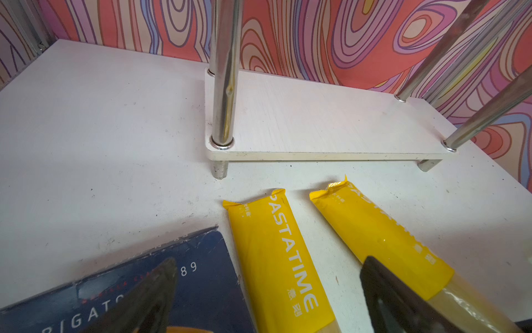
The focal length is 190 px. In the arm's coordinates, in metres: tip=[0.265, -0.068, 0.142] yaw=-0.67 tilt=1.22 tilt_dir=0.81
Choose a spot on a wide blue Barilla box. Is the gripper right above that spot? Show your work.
Wide blue Barilla box: pixel (201, 288)
Spot straight below the gripper: (243, 297)
Offset right in the picture ≈ -0.032 m
Offset up in the picture ≈ 0.004 m
Picture right, in the arm's axes = (cos(yaw), sin(yaw)) = (cos(-0.67), sin(-0.67)) = (0.784, -0.621)
Picture up, in the arm's axes = (-sin(yaw), cos(yaw)) = (0.621, 0.784)
Move = offset right · picture right + offset up · picture up = -0.032 · (0.784, -0.621) + 0.004 · (0.621, 0.784) = (-0.023, 0.023) m
Goal = tip + move = (0.265, -0.068) + (-0.023, 0.023) = (0.242, -0.045) m
Length of the move = √((-0.023)² + 0.023²) = 0.033 m
Lined up (within 0.02 m)? 0.033 ≥ 0.02, so no
